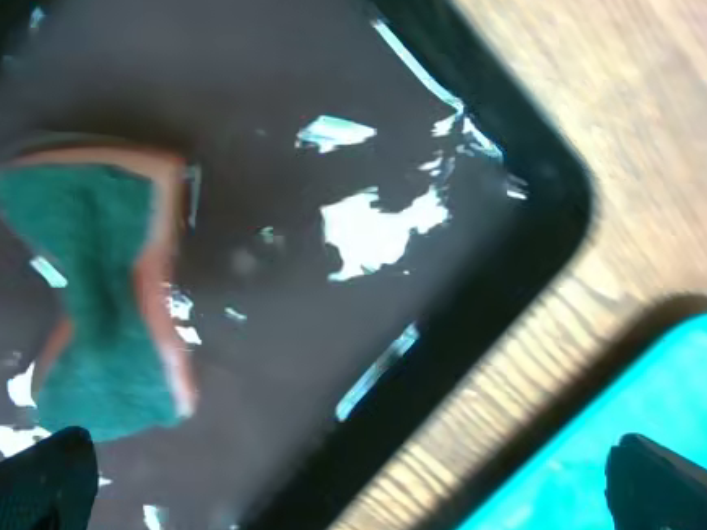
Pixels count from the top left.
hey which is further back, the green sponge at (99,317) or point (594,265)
Point (594,265) lies farther out.

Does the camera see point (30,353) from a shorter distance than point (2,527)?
No.

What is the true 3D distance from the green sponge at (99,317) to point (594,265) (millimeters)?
My estimate is 208 millimeters.

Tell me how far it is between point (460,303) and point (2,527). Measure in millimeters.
They're about 173 millimeters apart.

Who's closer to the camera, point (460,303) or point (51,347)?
point (51,347)

